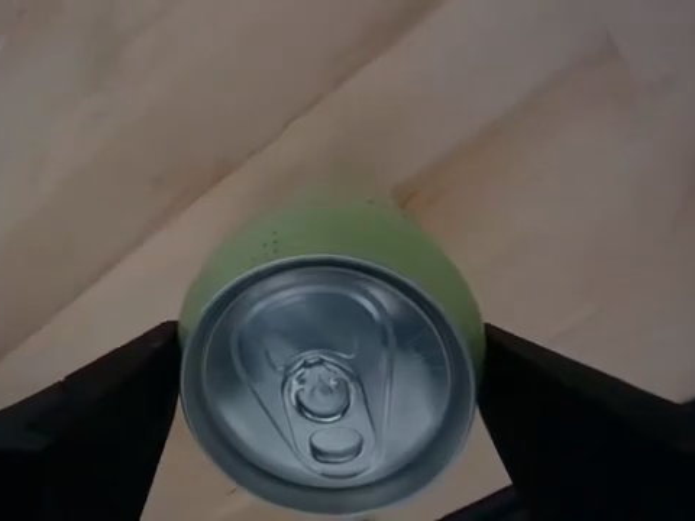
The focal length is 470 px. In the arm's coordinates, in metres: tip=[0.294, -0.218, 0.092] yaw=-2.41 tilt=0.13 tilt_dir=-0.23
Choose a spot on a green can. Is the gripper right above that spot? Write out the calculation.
Green can: at (329, 362)
Where the gripper would land: (328, 346)
Error right in the picture ~ 0.000 m
Error up in the picture ~ 0.004 m
Picture right, in the arm's axes = (cos(yaw), sin(yaw)) = (cos(-2.41), sin(-2.41)) = (-0.744, -0.668)
Picture up, in the arm's axes = (-sin(yaw), cos(yaw)) = (0.668, -0.744)
Move = error right * picture right + error up * picture up = 0.000 * (-0.744, -0.668) + 0.004 * (0.668, -0.744) = (0.003, -0.003) m
Goal = tip + move = (0.294, -0.218) + (0.003, -0.003) = (0.297, -0.221) m
Length of the move = sqrt(0.003**2 + (-0.003)**2) = 0.004 m
Lined up (within 0.02 m)? 0.004 < 0.02, so yes
